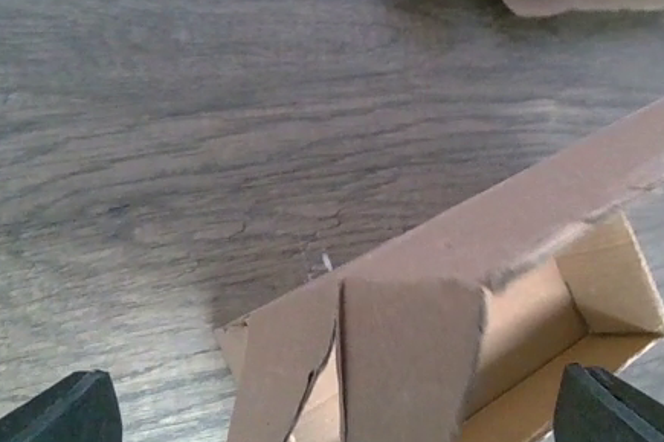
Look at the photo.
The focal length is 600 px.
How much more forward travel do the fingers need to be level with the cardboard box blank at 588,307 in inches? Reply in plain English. Estimated 6.9 inches.
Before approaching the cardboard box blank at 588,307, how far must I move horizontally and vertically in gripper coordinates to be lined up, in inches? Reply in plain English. You'd move 5.0 inches to the right and 4.4 inches down.
